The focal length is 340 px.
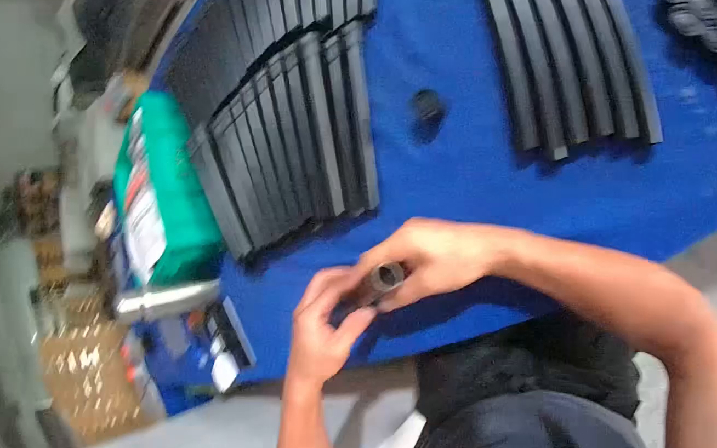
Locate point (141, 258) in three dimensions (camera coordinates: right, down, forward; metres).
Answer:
(-0.470, 0.076, 0.612)

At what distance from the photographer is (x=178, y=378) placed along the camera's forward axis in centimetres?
114.9

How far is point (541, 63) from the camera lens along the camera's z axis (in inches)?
10.55

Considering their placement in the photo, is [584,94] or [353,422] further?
[353,422]

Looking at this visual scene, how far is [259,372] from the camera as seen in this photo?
2.097ft

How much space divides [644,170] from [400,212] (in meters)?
0.279

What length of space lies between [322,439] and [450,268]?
0.922 ft

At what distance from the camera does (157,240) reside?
1.778ft

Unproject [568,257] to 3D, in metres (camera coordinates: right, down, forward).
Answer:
(0.181, 0.030, 0.248)

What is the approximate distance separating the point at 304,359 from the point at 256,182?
11.05 inches

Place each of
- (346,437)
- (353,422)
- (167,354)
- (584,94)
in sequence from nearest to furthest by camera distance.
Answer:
(584,94) < (346,437) < (353,422) < (167,354)

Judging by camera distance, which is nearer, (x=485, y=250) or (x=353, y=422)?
(x=485, y=250)

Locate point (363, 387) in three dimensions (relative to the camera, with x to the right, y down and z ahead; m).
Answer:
(0.014, 0.606, 1.137)

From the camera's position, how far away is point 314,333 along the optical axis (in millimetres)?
343

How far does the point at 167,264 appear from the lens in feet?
1.966

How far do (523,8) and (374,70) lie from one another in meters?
0.203

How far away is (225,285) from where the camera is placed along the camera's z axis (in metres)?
0.654

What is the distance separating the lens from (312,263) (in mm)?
502

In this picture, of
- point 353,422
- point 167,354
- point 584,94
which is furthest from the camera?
point 167,354

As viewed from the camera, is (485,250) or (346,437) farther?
(346,437)

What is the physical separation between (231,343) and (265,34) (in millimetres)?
615

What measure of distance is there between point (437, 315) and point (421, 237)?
15.5 cm

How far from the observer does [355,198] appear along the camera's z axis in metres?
0.423
